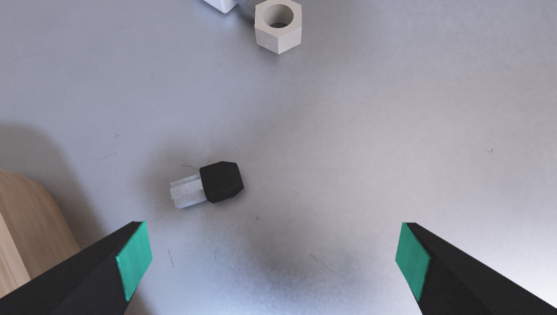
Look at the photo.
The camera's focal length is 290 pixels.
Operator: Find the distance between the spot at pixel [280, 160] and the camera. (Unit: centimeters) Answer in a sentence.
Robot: In camera coordinates, the spot at pixel [280, 160] has a depth of 14.6 cm.
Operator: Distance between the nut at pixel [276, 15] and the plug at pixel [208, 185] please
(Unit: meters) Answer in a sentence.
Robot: Going straight from the nut at pixel [276, 15] to the plug at pixel [208, 185] covers 0.107 m.
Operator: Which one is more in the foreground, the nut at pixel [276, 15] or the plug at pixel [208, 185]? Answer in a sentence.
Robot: Comparing the nut at pixel [276, 15] with the plug at pixel [208, 185], the nearer to the camera is the plug.
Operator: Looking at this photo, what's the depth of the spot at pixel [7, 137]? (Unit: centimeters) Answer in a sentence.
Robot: In this image, the depth of the spot at pixel [7, 137] is roughly 15.3 cm.
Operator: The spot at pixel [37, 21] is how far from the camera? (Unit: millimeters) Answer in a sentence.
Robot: The distance from the camera to the spot at pixel [37, 21] is 178 mm.
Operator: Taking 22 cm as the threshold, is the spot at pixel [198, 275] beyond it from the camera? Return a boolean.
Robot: False
